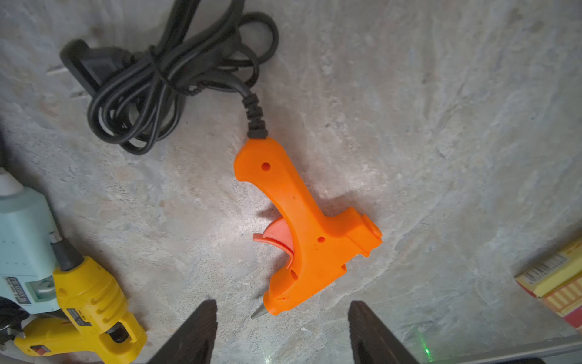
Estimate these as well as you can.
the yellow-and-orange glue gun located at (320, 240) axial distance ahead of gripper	43 mm
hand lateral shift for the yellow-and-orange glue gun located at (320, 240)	right: 24 mm
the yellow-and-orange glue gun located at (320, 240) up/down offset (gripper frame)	up: 3 mm
